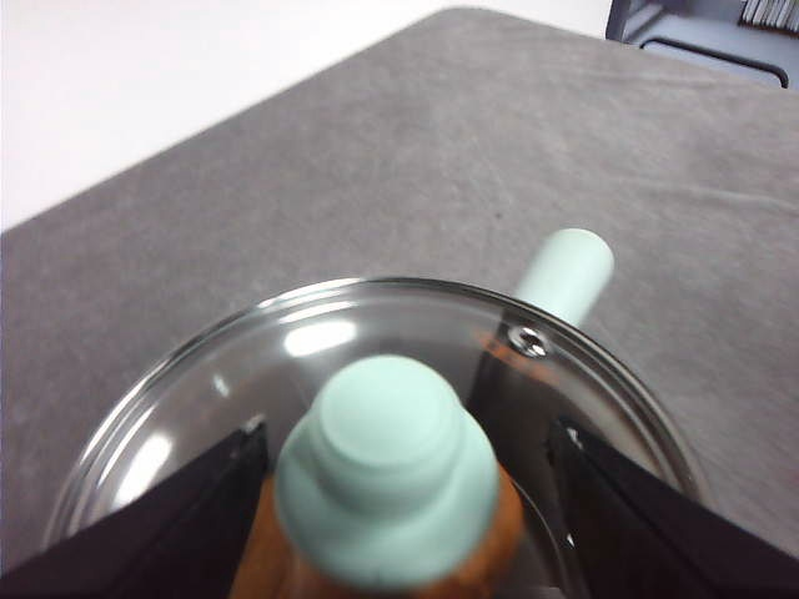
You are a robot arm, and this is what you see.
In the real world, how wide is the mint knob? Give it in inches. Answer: The mint knob is roughly 1.8in across.
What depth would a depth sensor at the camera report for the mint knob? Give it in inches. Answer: Along the camera's viewing axis, the mint knob is 4.1in out.
